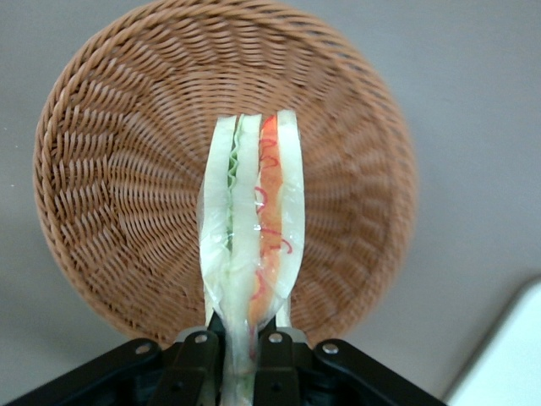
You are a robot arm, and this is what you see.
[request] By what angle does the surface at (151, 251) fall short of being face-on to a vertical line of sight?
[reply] 5 degrees
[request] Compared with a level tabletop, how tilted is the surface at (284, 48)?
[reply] 61 degrees
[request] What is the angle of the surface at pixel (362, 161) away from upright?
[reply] 30 degrees
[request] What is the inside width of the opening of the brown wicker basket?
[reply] 26.5 centimetres
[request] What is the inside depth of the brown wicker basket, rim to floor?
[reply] 4.8 centimetres
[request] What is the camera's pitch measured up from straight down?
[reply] 14 degrees
